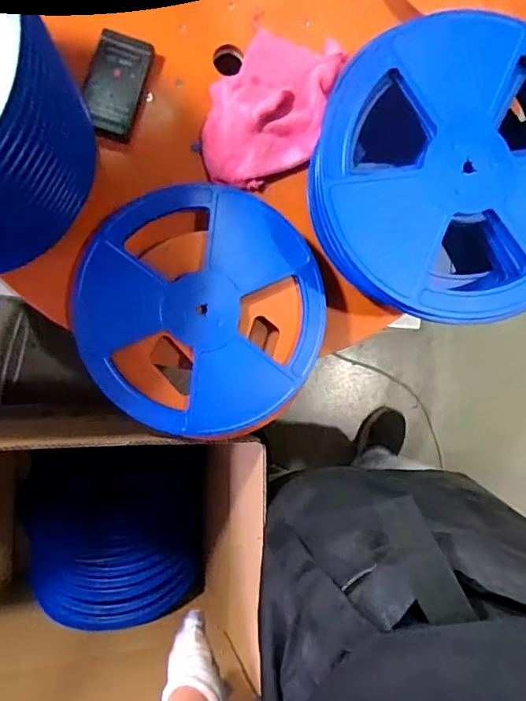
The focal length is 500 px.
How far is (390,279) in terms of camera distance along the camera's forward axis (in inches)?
21.54

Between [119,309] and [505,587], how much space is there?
0.509 metres

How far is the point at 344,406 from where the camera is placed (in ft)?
4.008

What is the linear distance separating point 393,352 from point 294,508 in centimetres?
71.8

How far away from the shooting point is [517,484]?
121.3 centimetres

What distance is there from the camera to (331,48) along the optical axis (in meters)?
0.699

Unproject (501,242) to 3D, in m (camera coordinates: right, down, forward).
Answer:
(0.273, -0.123, 0.574)

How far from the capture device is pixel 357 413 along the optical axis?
1.220 metres

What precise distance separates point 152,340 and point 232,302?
117 millimetres

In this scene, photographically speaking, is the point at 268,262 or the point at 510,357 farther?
the point at 510,357

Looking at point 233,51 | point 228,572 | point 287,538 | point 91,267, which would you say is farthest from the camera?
point 228,572

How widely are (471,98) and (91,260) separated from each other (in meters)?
0.479

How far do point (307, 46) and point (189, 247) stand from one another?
0.344 metres

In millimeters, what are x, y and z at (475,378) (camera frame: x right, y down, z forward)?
(526, 69, 1243)

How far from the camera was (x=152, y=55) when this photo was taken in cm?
66.7

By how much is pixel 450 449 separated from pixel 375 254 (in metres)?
0.823

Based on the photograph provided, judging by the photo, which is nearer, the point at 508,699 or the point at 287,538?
the point at 508,699

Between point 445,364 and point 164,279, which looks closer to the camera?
point 164,279

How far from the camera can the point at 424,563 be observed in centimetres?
36.7

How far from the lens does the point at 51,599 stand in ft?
2.837

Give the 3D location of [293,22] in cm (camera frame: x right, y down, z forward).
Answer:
(4.3, -46.4, 70.9)

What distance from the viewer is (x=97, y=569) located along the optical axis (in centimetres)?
90.7

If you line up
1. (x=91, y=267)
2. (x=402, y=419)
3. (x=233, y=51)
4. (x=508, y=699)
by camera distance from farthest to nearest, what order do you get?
(x=402, y=419), (x=233, y=51), (x=91, y=267), (x=508, y=699)
